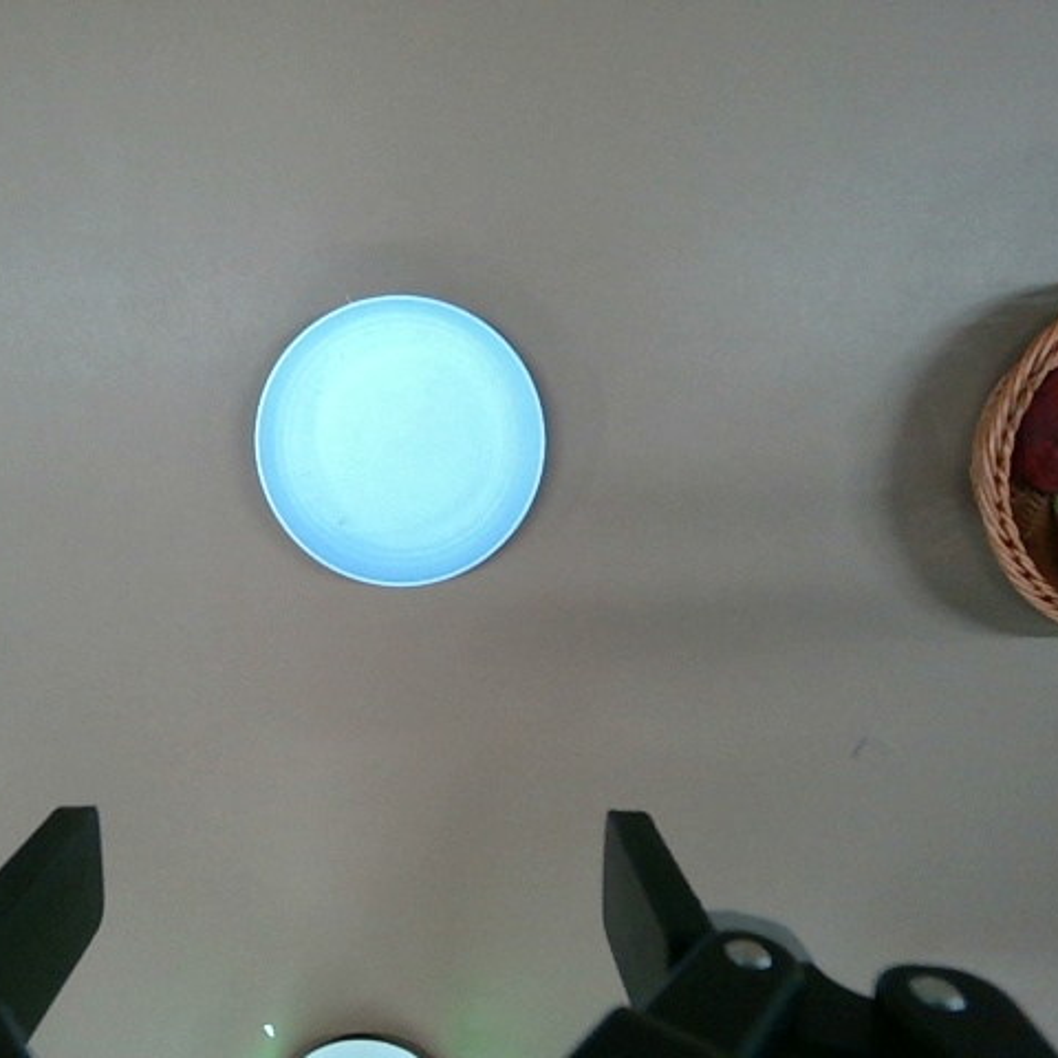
Query: If the image were flipped top to bottom before planning, on which side, left or right, would the dark red apple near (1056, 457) appear?
Result: right
Query: Before grasping, the arm should get the dark red apple into the image centre. Should the camera yaw left or right?
Result: right
